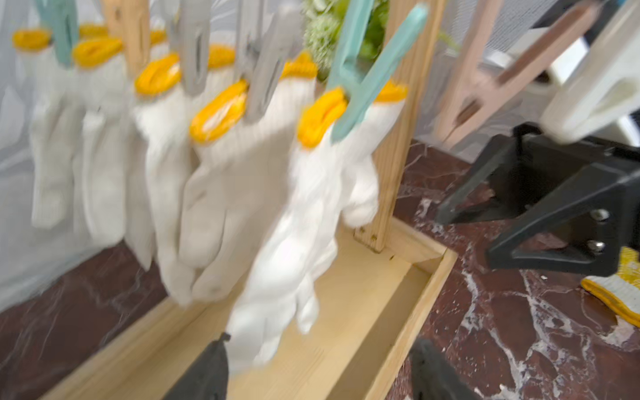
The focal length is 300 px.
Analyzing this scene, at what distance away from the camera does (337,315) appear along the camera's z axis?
38.9cm

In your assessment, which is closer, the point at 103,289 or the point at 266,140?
the point at 266,140

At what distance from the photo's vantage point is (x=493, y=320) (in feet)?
1.311

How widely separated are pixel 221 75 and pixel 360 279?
13.14 inches

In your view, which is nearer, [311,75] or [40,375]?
[311,75]

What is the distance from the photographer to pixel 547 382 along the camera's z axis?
352 mm

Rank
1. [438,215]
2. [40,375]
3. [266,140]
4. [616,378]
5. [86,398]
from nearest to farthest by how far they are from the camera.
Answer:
[266,140] → [438,215] → [86,398] → [40,375] → [616,378]

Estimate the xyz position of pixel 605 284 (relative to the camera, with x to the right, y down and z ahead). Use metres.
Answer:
(0.407, 0.111, 0.431)

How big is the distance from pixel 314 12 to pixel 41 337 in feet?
1.638

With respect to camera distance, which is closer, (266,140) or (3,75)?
(266,140)

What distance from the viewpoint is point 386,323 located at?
1.261 feet

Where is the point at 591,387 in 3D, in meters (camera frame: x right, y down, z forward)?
(0.310, 0.199, 0.351)

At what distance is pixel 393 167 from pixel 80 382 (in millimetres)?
378

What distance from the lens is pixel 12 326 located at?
365mm

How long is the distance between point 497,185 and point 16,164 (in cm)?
52.2

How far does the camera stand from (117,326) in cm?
37.2

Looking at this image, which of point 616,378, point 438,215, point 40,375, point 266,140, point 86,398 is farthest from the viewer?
point 616,378

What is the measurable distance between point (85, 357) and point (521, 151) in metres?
0.484

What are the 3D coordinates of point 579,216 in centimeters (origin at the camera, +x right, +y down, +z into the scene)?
(15.6, 0.9, 18.0)

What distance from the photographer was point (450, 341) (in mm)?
379

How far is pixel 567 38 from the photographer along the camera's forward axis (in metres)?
0.141

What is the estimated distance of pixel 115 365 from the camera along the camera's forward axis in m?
0.307

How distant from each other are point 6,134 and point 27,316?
208 mm
